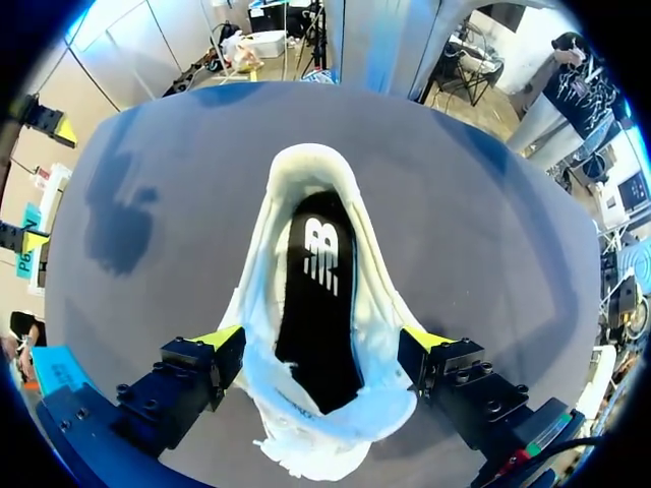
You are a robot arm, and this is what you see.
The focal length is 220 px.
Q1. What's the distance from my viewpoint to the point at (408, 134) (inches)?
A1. about 9.7 inches

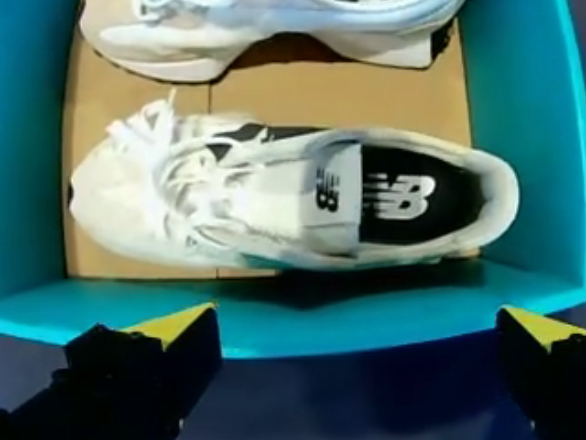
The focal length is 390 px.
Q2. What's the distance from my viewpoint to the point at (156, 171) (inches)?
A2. about 7.9 inches

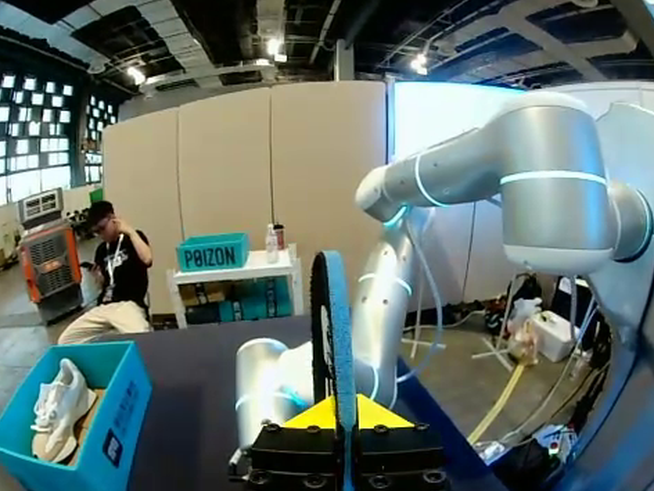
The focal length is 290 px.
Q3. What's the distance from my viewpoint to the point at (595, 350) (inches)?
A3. about 55.4 inches

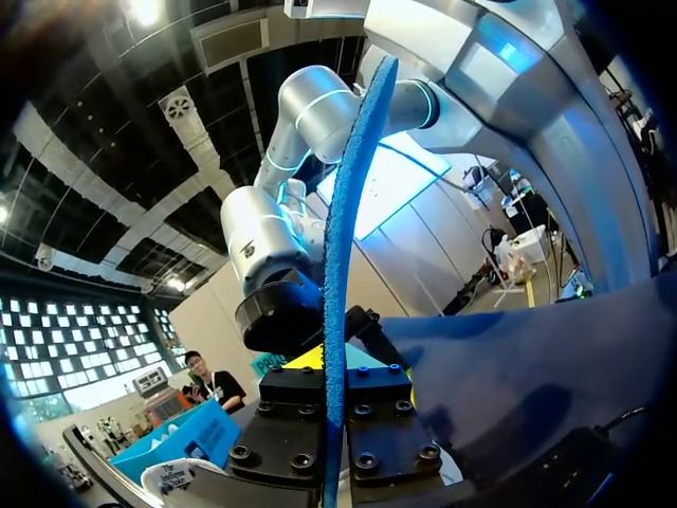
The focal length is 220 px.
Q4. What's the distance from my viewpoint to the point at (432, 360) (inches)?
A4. about 13.3 inches

